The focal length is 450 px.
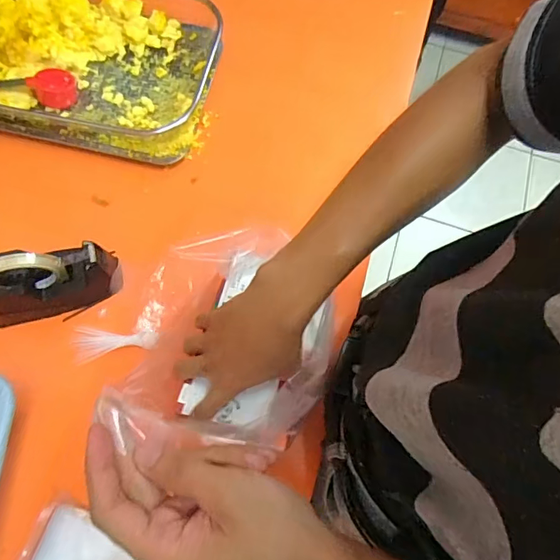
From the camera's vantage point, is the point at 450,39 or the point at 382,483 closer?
the point at 382,483

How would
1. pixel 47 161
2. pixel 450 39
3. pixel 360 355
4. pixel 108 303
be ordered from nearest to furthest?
pixel 360 355 → pixel 108 303 → pixel 47 161 → pixel 450 39

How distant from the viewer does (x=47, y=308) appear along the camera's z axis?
534 millimetres

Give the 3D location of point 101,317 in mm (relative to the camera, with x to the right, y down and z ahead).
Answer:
(-219, 46, 542)

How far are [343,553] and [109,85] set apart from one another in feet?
2.229

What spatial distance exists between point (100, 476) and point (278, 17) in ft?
2.663

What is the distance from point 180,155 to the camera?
2.034ft

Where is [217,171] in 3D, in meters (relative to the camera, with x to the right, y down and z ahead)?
(-0.094, -0.164, 0.665)

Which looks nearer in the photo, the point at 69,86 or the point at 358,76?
the point at 69,86

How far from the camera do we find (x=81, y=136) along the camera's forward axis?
0.620 meters

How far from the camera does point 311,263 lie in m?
0.339

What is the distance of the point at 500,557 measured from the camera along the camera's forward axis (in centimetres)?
23.5

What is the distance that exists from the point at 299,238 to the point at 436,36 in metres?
1.701

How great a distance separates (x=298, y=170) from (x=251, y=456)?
560mm

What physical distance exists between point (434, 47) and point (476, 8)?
7.71 inches

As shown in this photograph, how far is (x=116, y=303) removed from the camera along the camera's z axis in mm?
551

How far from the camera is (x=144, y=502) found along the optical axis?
0.245 m

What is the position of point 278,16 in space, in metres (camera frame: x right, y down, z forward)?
(-0.004, -0.477, 0.798)

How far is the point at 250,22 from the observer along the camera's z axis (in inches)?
31.20

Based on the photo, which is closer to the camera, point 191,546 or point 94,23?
point 191,546

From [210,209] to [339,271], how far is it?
360mm

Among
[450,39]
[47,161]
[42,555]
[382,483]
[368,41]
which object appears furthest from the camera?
[450,39]

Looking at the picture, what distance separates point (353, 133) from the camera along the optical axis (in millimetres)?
780
